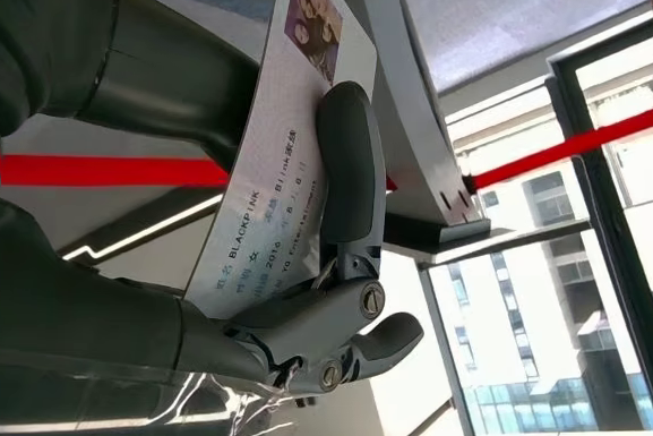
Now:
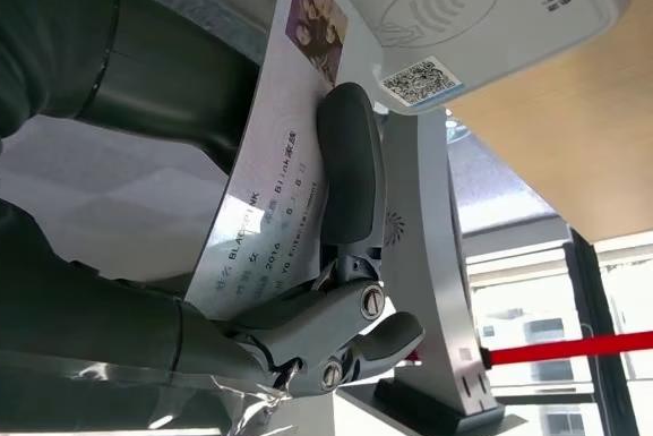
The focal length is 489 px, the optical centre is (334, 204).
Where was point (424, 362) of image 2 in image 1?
[402, 189]
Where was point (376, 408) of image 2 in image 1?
hidden
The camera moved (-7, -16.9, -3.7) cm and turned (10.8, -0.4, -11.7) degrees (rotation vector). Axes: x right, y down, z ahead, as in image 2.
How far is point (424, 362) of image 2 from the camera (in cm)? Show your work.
In image 1: (402, 189)
Lens distortion: small
Corrected for the turn = (402, 189) rotated by (-10.8, 0.4, 11.7) degrees = (399, 296)
Disparity in y = 296 - 362 = -66 px
Pixels from centre = 296 - 204 = 92 px
Depth = (focal length * move down - pixels from centre * move ahead) / disparity = (489 * (-16.9) - 92 * (-3.7)) / (-66) = (-8264.1 - (-340.4)) / (-66) = -7923.7 / (-66) = 120.1 cm
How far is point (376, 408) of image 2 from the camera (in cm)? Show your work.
In image 1: hidden, so can't triangulate
Depth by eye: about 107.7 cm
